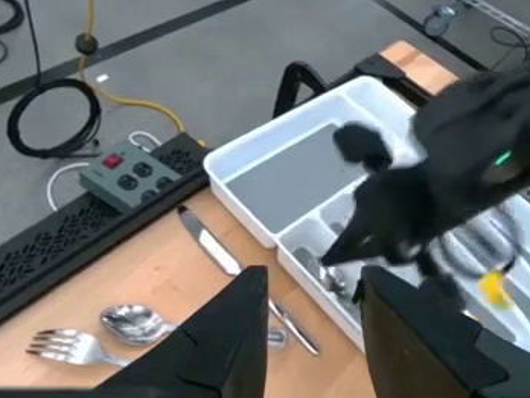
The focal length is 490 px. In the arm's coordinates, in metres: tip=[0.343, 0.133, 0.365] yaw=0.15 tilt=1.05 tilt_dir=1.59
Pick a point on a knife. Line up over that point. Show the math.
Knife: at (218, 253)
Going straight down, the gripper lands: below the picture
Gap right in the picture ≈ 0.002 m
Gap up in the picture ≈ 0.241 m
Picture right, in the arm's axes = (cos(yaw), sin(yaw)) = (cos(0.15), sin(0.15)) = (0.989, 0.149)
Picture up, in the arm's axes = (-sin(yaw), cos(yaw)) = (-0.149, 0.989)
Move = gap right × picture right + gap up × picture up = 0.002 × (0.989, 0.149) + 0.241 × (-0.149, 0.989) = (-0.034, 0.239) m
New position = tip + move = (0.343, 0.133) + (-0.034, 0.239) = (0.309, 0.372) m
Distance to move = √((-0.034)² + 0.239²) = 0.241 m
Lined up before the move (within 0.02 m)? 0.241 ≥ 0.02, so no
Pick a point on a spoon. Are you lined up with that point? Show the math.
Spoon: at (134, 322)
Going straight down, the gripper lands: below the picture
Gap right in the picture ≈ -0.071 m
Gap up in the picture ≈ 0.152 m
Picture right, in the arm's axes = (cos(yaw), sin(yaw)) = (cos(0.15), sin(0.15)) = (0.989, 0.149)
Picture up, in the arm's axes = (-sin(yaw), cos(yaw)) = (-0.149, 0.989)
Move = gap right × picture right + gap up × picture up = -0.071 × (0.989, 0.149) + 0.152 × (-0.149, 0.989) = (-0.093, 0.140) m
New position = tip + move = (0.343, 0.133) + (-0.093, 0.140) = (0.250, 0.273) m
Distance to move = √((-0.093)² + 0.140²) = 0.168 m
Lined up (within 0.02 m)? 0.168 ≥ 0.02, so no
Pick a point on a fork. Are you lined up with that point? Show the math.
Fork: at (63, 345)
Going straight down, the gripper lands: below the picture
Gap right in the picture ≈ -0.131 m
Gap up in the picture ≈ 0.129 m
Picture right, in the arm's axes = (cos(yaw), sin(yaw)) = (cos(0.15), sin(0.15)) = (0.989, 0.149)
Picture up, in the arm's axes = (-sin(yaw), cos(yaw)) = (-0.149, 0.989)
Move = gap right × picture right + gap up × picture up = -0.131 × (0.989, 0.149) + 0.129 × (-0.149, 0.989) = (-0.149, 0.108) m
New position = tip + move = (0.343, 0.133) + (-0.149, 0.108) = (0.194, 0.241) m
Distance to move = √((-0.149)² + 0.108²) = 0.184 m
Lined up (within 0.02 m)? 0.184 ≥ 0.02, so no
